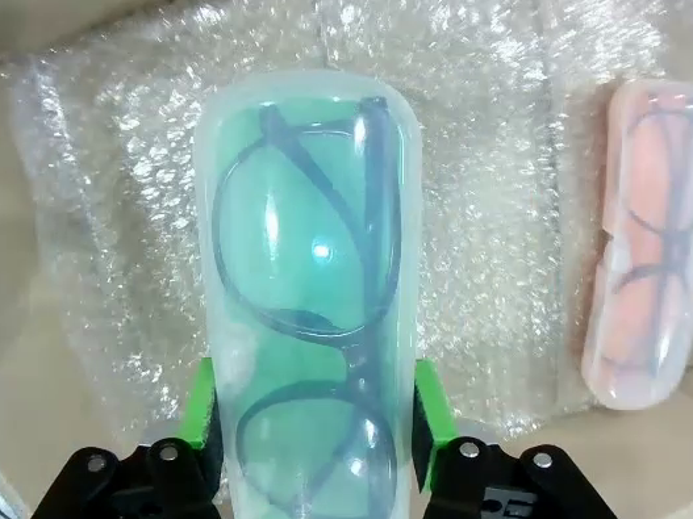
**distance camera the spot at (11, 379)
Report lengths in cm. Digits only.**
13.4

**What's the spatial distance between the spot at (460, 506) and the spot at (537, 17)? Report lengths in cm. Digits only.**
18.4

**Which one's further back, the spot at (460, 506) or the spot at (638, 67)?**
spot at (638, 67)

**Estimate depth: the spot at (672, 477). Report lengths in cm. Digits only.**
18.0

